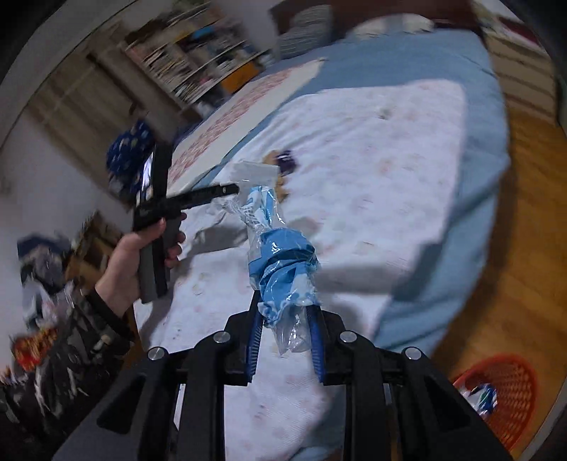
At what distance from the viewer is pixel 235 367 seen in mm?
70

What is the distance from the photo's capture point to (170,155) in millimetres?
289

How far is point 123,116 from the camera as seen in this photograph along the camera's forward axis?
154.4cm

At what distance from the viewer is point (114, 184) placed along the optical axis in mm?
1606

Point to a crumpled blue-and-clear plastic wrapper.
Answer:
(279, 262)

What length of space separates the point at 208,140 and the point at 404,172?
39.05 inches

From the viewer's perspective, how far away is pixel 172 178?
0.93m

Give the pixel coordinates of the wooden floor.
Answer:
(514, 248)

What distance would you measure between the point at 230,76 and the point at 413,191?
2.32 m

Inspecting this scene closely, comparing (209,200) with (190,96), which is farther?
(190,96)

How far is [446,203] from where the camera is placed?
0.20 m

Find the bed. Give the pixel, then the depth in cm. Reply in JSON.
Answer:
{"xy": [389, 149], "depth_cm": 28.4}

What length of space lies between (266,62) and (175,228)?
8.260 ft

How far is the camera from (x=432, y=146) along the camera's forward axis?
234 millimetres

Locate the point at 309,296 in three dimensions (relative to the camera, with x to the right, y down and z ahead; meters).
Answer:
(0.013, 0.027, 0.105)

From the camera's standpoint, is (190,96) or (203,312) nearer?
(203,312)

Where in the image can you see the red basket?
(510, 396)

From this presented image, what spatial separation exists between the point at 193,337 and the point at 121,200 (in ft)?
8.68

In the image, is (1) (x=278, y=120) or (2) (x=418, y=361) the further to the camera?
(1) (x=278, y=120)

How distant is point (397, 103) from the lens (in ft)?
1.15

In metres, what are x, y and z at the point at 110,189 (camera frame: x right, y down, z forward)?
(-2.044, -0.624, 1.901)
